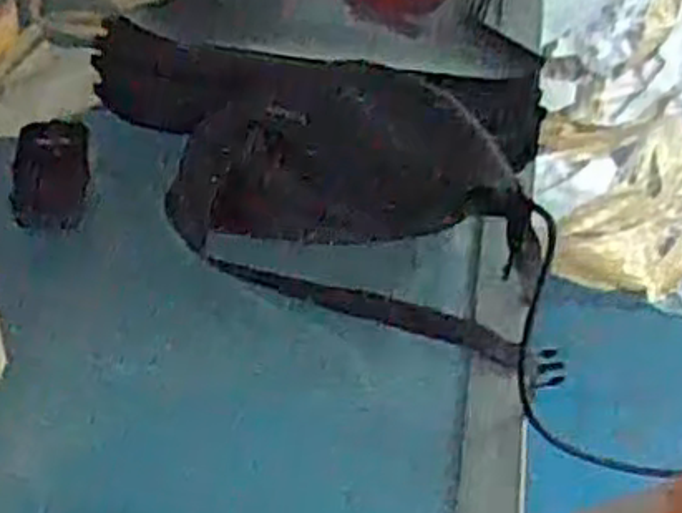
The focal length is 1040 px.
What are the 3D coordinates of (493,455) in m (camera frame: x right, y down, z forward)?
(0.094, 0.123, 0.645)

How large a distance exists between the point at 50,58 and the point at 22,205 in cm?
19.3

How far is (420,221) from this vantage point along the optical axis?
2.428 ft

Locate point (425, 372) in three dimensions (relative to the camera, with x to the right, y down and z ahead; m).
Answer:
(0.054, 0.075, 0.675)

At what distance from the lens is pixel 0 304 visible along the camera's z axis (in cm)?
67.9

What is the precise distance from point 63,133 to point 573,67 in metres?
0.94

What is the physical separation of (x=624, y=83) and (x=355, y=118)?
0.95 m

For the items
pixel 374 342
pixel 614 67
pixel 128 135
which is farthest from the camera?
pixel 614 67

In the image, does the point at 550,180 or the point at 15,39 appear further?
the point at 550,180

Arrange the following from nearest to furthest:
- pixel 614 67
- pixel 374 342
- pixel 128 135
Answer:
pixel 374 342
pixel 128 135
pixel 614 67

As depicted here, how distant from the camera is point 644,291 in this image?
1793 millimetres

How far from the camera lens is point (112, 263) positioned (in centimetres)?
71.7

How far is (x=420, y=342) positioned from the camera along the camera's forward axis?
0.68 metres

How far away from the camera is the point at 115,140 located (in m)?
0.80

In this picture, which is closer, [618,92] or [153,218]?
[153,218]

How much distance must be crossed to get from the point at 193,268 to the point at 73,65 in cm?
26.4

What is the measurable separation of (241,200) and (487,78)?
198 mm

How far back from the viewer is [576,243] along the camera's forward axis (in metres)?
1.73

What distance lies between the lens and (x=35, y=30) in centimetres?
90.3

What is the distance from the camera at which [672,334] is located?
1.81m

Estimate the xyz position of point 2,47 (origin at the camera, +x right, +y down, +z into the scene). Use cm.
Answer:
(-28.2, -17.4, 86.6)

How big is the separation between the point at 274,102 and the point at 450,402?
0.24 m

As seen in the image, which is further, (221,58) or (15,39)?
(15,39)
